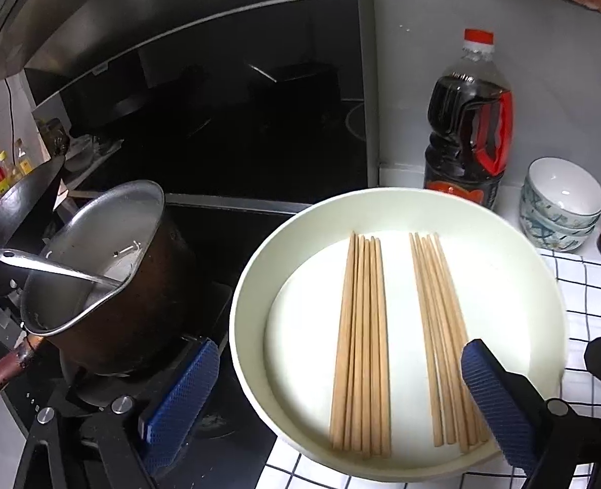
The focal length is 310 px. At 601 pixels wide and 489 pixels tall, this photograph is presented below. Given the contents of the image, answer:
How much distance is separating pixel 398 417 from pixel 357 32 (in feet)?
1.190

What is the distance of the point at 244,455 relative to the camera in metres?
0.223

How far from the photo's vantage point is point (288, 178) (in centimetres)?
43.6

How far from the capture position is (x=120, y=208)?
0.319 metres

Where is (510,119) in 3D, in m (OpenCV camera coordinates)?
(0.211, -0.132, 0.247)

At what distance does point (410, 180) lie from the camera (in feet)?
1.424

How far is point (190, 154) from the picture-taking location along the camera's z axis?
1.565 feet

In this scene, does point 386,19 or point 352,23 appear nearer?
point 352,23

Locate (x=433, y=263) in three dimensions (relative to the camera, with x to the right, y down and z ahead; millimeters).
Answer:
(144, 20, 315)

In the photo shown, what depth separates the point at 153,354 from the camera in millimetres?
244

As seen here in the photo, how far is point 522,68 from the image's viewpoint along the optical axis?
26.7 centimetres

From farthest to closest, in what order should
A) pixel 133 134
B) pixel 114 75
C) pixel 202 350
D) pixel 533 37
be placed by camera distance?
pixel 133 134, pixel 114 75, pixel 533 37, pixel 202 350

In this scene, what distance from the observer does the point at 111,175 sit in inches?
30.32

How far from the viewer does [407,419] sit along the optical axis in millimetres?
210

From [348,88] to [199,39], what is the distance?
0.207 meters

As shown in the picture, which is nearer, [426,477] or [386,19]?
[426,477]

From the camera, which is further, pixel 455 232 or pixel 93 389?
pixel 455 232

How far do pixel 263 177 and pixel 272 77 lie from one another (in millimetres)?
155

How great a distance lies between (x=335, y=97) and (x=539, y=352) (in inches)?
13.28

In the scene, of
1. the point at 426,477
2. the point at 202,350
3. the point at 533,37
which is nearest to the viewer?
the point at 202,350

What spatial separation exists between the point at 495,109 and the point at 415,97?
0.140 meters

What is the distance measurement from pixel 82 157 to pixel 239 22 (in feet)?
2.888

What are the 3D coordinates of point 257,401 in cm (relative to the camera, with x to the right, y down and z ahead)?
(-3.2, 10.5, 18.9)
